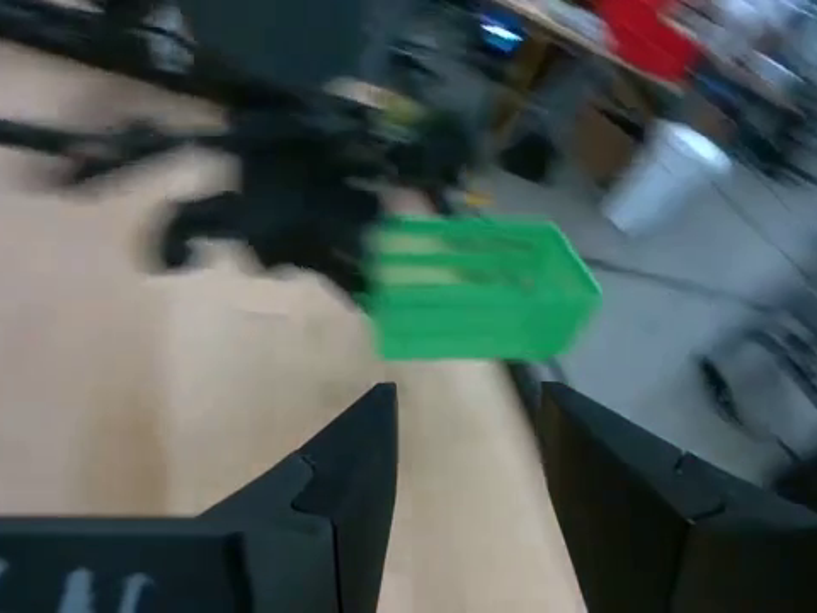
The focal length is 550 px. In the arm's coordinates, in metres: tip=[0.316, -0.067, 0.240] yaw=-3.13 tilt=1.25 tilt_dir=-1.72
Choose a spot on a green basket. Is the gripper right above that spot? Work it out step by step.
Green basket: pixel (448, 317)
Going straight down, the gripper lands: below the picture
Gap right in the picture ≈ 0.075 m
Gap up in the picture ≈ 0.192 m
Picture right, in the arm's axes = (cos(yaw), sin(yaw)) = (cos(-3.13), sin(-3.13)) = (-1.000, -0.012)
Picture up, in the arm's axes = (-sin(yaw), cos(yaw)) = (0.012, -1.000)
Move = gap right · picture right + gap up · picture up = 0.075 · (-1.000, -0.012) + 0.192 · (0.012, -1.000) = (-0.073, -0.193) m
Goal = tip + move = (0.316, -0.067) + (-0.073, -0.193) = (0.243, -0.260) m
Distance to move = √((-0.073)² + (-0.193)²) = 0.206 m
Lined up (within 0.02 m)? 0.206 ≥ 0.02, so no
